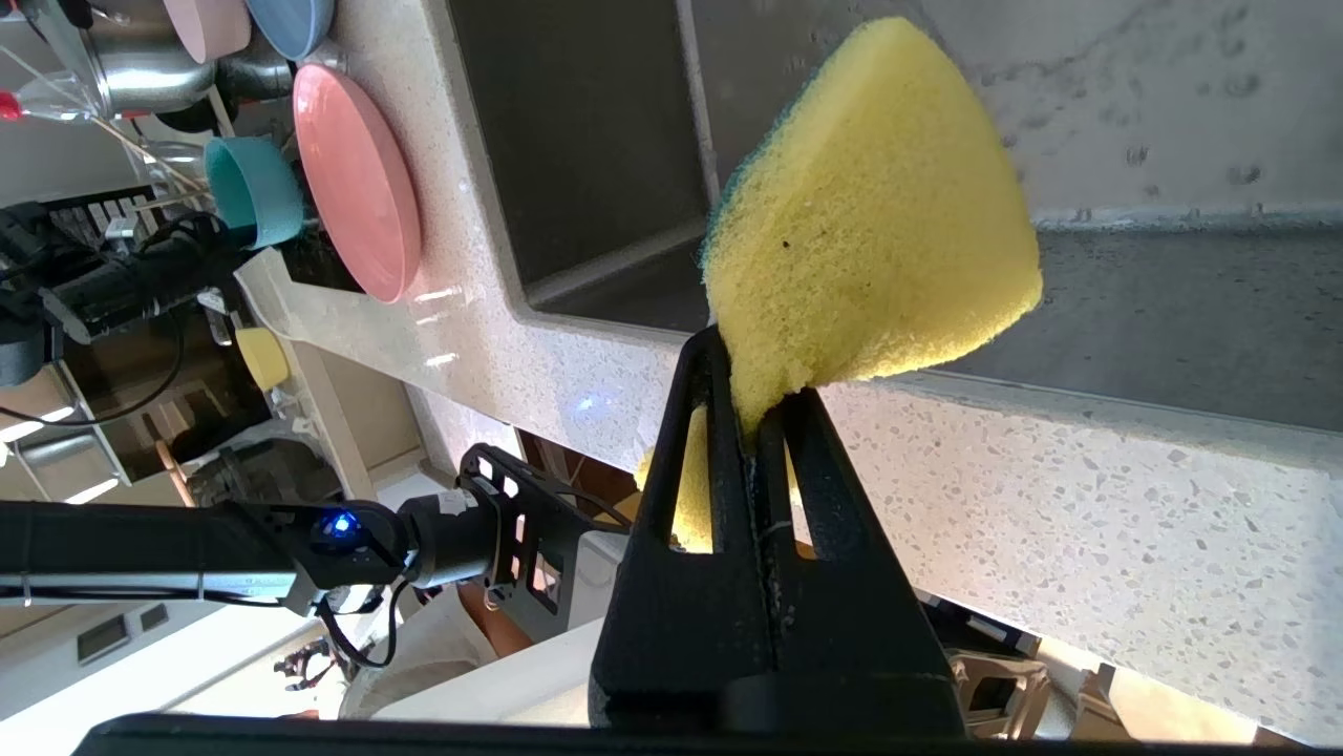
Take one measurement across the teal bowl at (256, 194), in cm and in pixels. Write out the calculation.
True size ~ 10.6 cm
Opposite edges: (238, 137), (272, 243)
Apparent size = sqrt((272 - 238)**2 + (243 - 137)**2) = 111 px
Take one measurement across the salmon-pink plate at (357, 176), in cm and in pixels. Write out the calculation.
True size ~ 19.3 cm
Opposite edges: (320, 66), (399, 297)
Apparent size = sqrt((399 - 320)**2 + (297 - 66)**2) = 244 px
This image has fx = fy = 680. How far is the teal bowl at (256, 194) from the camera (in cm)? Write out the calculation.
Depth = focal length * true size / apparent size = 680 * 10.6 / 111 = 64.9 cm
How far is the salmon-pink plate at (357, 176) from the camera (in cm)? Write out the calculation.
Depth = focal length * true size / apparent size = 680 * 19.3 / 244 = 53.8 cm
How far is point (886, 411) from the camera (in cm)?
28.5
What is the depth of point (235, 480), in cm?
122.4
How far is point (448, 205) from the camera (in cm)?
52.0
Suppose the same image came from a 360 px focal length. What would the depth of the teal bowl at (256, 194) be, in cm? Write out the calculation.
Depth = focal length * true size / apparent size = 360 * 10.6 / 111 = 34.4 cm
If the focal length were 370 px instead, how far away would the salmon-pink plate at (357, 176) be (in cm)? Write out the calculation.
Depth = focal length * true size / apparent size = 370 * 19.3 / 244 = 29.3 cm
